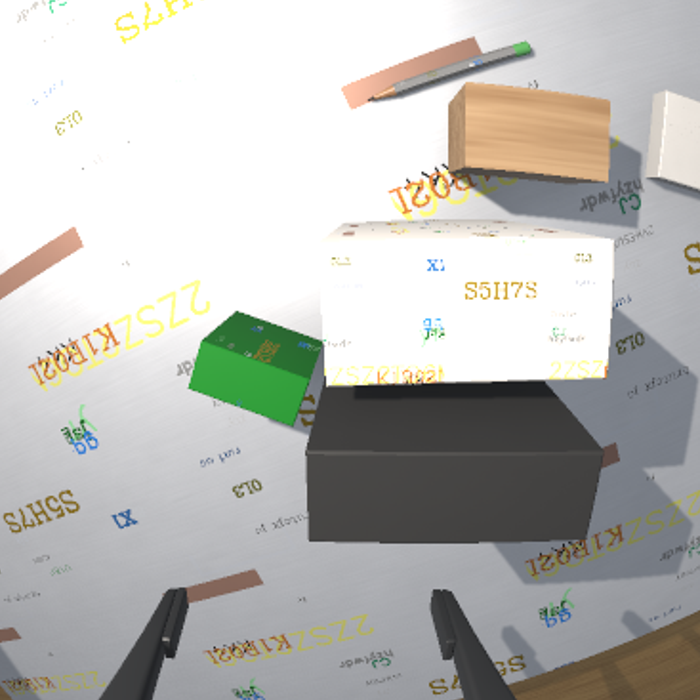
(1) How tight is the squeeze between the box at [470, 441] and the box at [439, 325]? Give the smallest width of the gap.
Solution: 0.010 metres
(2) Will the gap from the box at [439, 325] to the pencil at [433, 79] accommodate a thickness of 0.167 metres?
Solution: Nope
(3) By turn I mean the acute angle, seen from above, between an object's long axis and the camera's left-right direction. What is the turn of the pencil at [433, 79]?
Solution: 21 deg
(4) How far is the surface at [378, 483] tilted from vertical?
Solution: 90 deg
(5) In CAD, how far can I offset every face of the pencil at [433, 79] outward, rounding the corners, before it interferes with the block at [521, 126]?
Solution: 0.015 metres
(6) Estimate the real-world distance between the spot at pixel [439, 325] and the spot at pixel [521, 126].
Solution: 0.159 metres
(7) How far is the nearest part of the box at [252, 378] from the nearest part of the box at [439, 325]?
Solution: 0.035 metres
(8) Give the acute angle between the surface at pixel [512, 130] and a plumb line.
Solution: 90 deg
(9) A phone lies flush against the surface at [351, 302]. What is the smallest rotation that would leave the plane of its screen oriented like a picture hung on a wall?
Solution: 90 deg
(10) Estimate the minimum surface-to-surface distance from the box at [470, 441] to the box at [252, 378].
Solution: 0.013 metres
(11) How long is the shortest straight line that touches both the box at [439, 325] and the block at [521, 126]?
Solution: 0.028 metres
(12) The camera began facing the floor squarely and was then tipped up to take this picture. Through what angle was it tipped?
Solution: 15 deg
